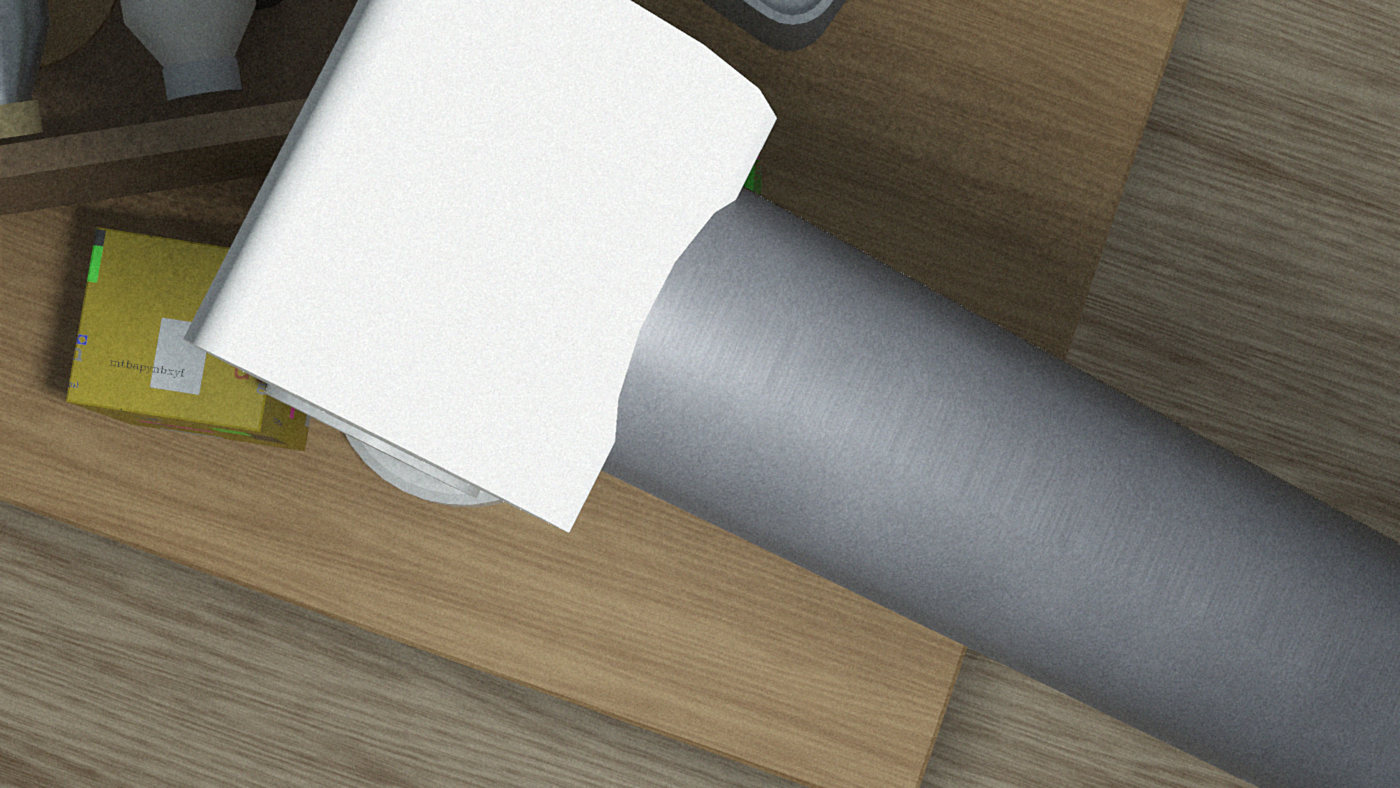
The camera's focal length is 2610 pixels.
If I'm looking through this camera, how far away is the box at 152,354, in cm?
~97.2 centimeters
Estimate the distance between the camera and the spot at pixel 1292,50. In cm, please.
~176.0 centimeters
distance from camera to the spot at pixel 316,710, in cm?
~172.0 centimeters
